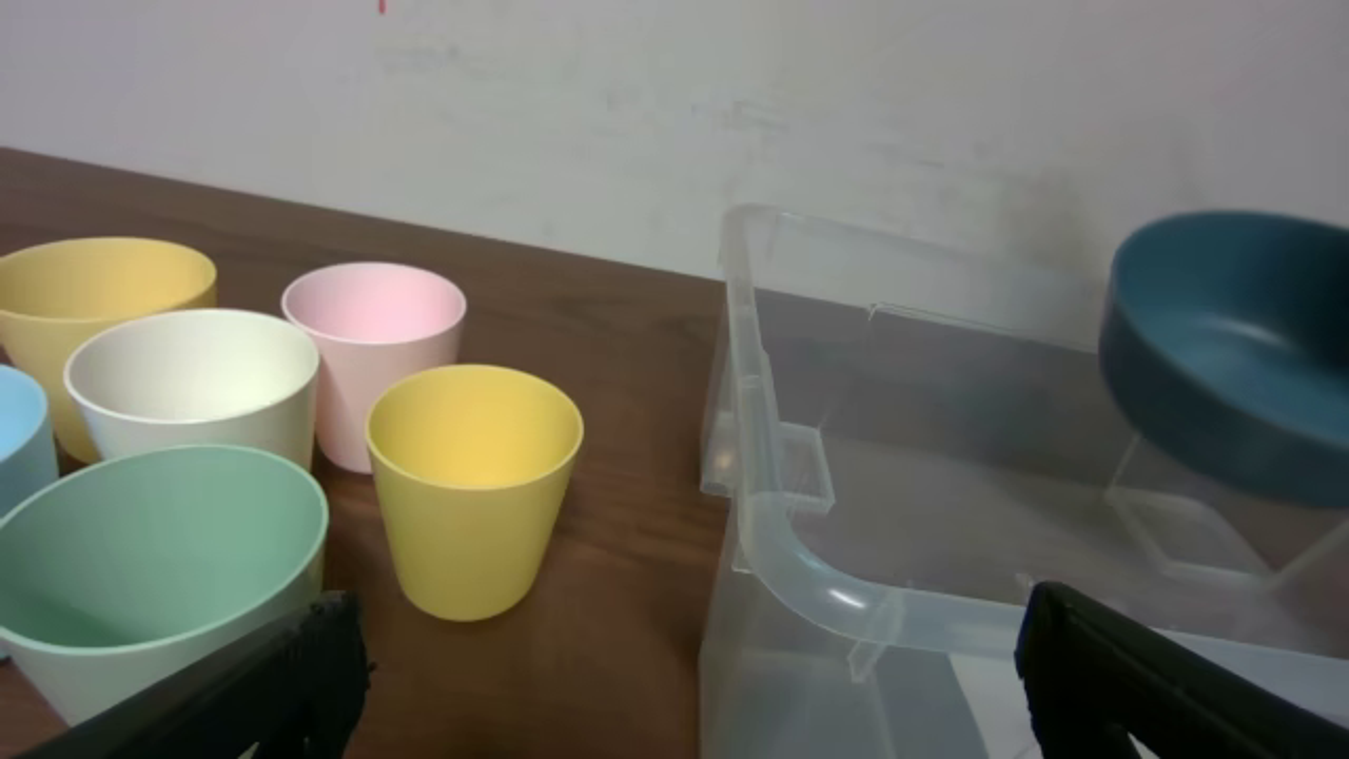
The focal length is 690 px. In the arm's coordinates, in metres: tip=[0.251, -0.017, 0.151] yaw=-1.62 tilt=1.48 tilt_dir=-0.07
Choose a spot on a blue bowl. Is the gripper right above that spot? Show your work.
Blue bowl: at (1225, 334)
Going straight down, the gripper lands: below the image
Error right in the image ≈ 0.290 m
Error up in the image ≈ 0.248 m
Image right, in the arm's axes = (cos(yaw), sin(yaw)) = (cos(-1.62), sin(-1.62)) = (-0.049, -0.999)
Image up, in the arm's axes = (-sin(yaw), cos(yaw)) = (0.999, -0.049)
Move = error right × image right + error up × image up = 0.290 × (-0.049, -0.999) + 0.248 × (0.999, -0.049) = (0.234, -0.302) m
Target = tip + move = (0.251, -0.017) + (0.234, -0.302) = (0.485, -0.319) m
Length of the move = √(0.234² + (-0.302)²) = 0.382 m
Lined up (within 0.02 m)? 0.382 ≥ 0.02, so no
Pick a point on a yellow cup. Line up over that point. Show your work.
Yellow cup: at (475, 431)
Going straight down, the gripper lands: below the image
Error right in the image ≈ -0.065 m
Error up in the image ≈ 0.174 m
Image right, in the arm's axes = (cos(yaw), sin(yaw)) = (cos(-1.62), sin(-1.62)) = (-0.049, -0.999)
Image up, in the arm's axes = (-sin(yaw), cos(yaw)) = (0.999, -0.049)
Move = error right × image right + error up × image up = -0.065 × (-0.049, -0.999) + 0.174 × (0.999, -0.049) = (0.177, 0.056) m
Target = tip + move = (0.251, -0.017) + (0.177, 0.056) = (0.428, 0.039) m
Length of the move = √(0.177² + 0.056²) = 0.186 m
Lined up before the move (within 0.02 m)? 0.186 ≥ 0.02, so no
